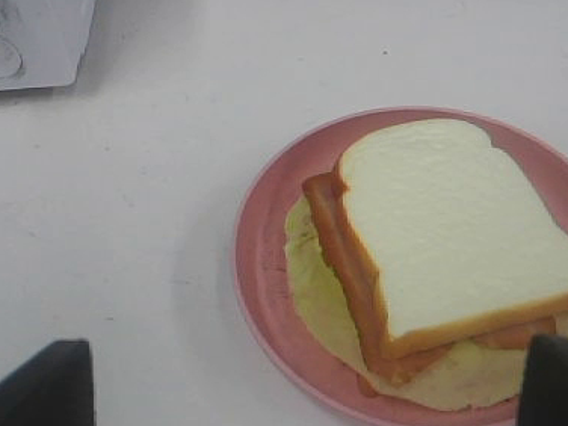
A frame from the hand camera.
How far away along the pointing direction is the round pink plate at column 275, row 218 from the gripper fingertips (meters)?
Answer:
Approx. 0.300 m.
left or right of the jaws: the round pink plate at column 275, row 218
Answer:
Left.
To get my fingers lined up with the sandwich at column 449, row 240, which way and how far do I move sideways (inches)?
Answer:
Right 3.0 in.
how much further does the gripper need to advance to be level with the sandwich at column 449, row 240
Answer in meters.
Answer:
Approx. 0.241 m.
